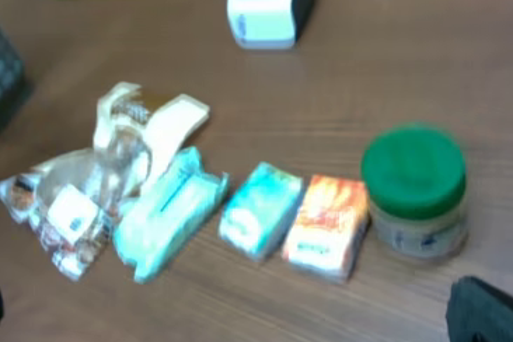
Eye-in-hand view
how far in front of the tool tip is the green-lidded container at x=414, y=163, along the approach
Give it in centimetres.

The green-lidded container at x=414, y=163: 19.0 centimetres.

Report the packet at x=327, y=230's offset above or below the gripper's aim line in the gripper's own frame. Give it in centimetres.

It's 14.5 centimetres down.

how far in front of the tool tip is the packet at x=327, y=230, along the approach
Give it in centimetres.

The packet at x=327, y=230: 21.7 centimetres.

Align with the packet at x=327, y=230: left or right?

Right!

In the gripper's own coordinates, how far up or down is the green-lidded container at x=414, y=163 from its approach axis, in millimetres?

Go 71 millimetres down.

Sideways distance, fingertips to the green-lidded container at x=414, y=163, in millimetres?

From here, 118 millimetres to the right.

